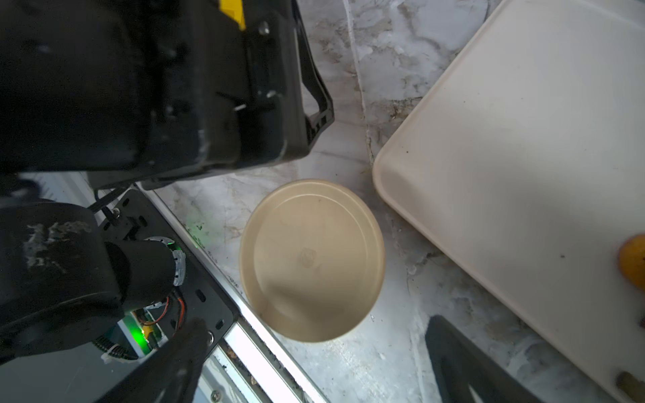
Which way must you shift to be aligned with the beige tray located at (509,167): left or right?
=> Right
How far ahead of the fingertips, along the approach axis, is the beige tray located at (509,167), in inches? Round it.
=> 5 inches
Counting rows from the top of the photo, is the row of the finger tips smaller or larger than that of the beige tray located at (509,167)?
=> Larger
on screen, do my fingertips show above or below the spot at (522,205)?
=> Below
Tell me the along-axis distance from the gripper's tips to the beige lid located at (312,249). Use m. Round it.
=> 0.04 meters
